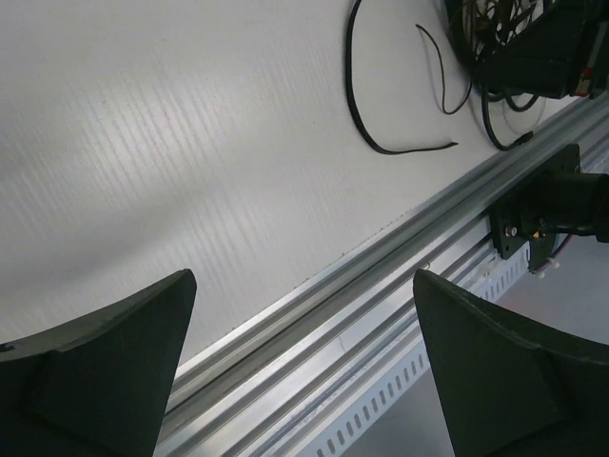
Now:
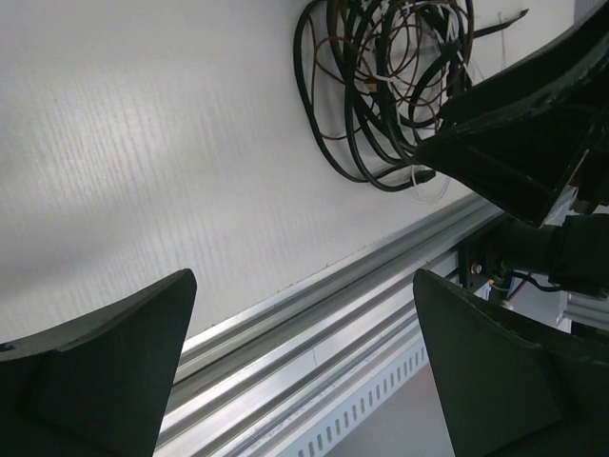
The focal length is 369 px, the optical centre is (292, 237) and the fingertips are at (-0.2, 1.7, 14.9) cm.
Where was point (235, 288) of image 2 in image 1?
[264, 280]
